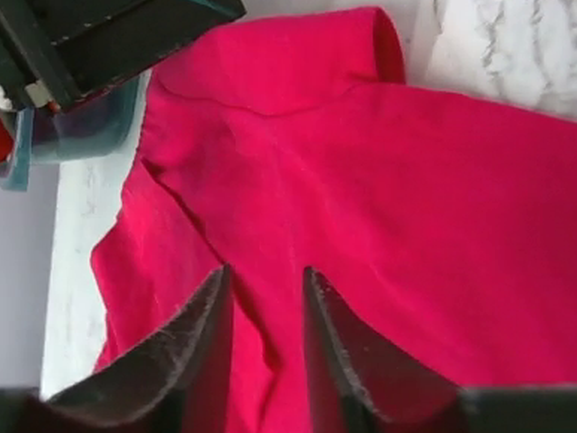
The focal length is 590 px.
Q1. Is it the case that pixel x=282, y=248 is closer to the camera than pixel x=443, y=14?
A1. no

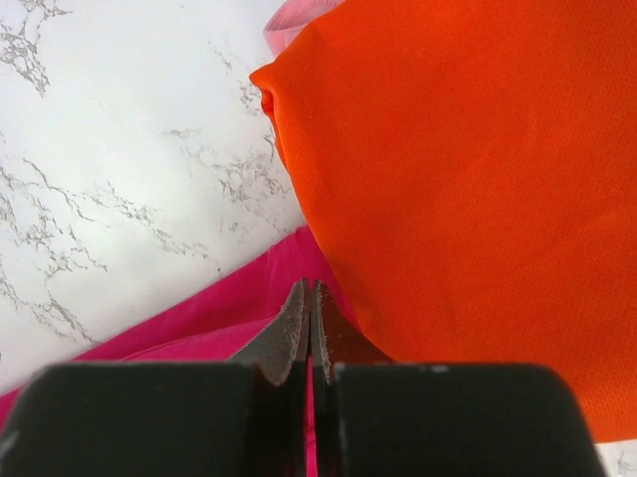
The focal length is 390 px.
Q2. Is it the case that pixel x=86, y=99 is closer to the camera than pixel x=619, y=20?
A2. no

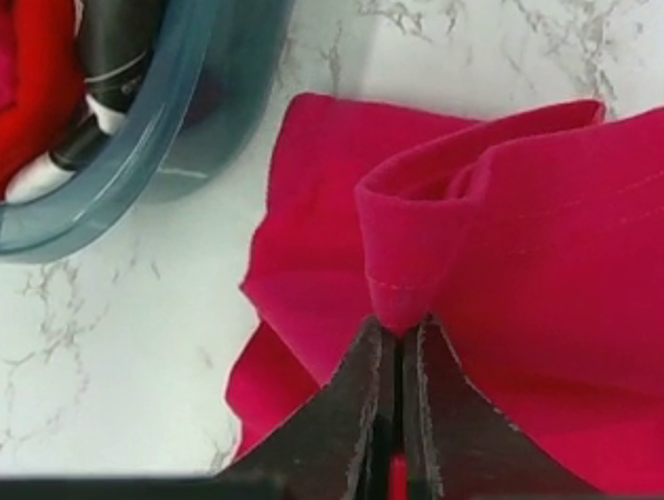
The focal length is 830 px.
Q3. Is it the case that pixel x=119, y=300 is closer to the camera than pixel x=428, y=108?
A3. no

